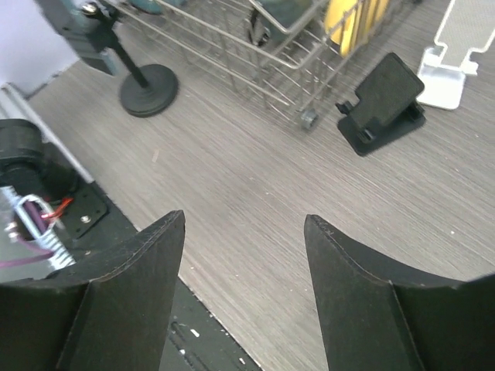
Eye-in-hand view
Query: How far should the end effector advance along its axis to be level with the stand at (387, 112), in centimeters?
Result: 23.1 centimeters
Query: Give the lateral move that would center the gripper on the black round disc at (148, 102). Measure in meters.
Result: 0.172 meters to the left
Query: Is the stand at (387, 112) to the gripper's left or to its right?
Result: right
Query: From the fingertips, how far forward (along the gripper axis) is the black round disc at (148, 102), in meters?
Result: 0.364 meters
